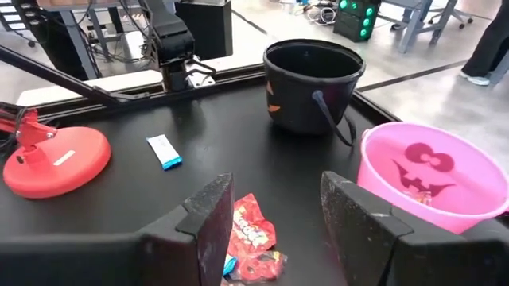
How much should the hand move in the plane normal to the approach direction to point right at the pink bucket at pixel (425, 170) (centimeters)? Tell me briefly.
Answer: You'd move 22.7 centimeters to the right and 10.7 centimeters down.
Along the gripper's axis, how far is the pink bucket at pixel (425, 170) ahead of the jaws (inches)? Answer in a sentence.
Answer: In the gripper's forward direction, the gap from the tips to the pink bucket at pixel (425, 170) measures 8.9 inches.
